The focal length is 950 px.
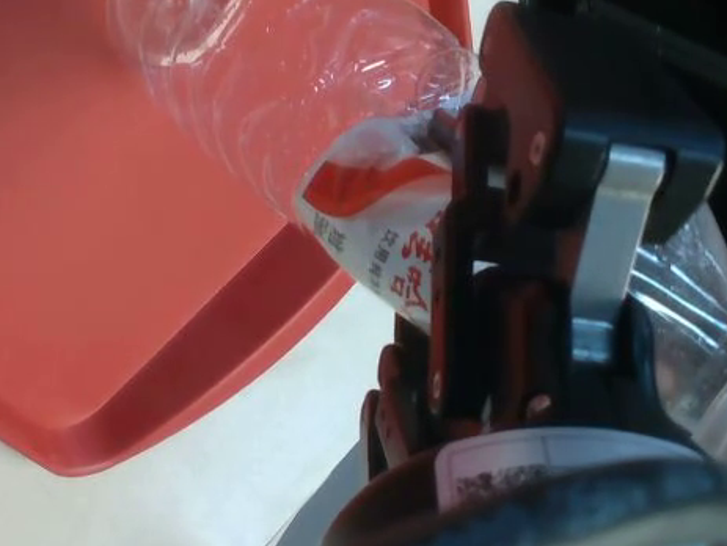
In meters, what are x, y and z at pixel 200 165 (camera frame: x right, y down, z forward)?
(-0.062, -0.041, 0.361)

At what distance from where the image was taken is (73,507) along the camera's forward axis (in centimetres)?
41.9

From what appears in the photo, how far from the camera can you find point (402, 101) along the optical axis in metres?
0.228

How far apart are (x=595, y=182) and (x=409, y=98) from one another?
97mm

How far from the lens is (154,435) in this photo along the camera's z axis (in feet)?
1.290

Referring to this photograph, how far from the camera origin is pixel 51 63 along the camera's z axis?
0.288m

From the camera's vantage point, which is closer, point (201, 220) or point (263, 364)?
point (201, 220)

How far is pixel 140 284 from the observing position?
0.370m

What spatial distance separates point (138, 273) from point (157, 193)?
0.113 ft

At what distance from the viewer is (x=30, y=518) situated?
15.76 inches

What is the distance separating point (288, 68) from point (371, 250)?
0.193 ft

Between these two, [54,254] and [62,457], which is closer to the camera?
[54,254]

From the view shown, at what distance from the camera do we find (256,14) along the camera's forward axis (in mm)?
253

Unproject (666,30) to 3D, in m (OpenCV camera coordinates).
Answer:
(0.545, -0.436, 1.760)

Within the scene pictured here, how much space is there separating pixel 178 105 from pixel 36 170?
0.059 metres

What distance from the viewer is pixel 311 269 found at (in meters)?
0.418

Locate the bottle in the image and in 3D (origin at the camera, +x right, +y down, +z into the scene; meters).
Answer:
[292, 83], at (-0.018, -0.048, 0.243)

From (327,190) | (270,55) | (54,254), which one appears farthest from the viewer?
(54,254)
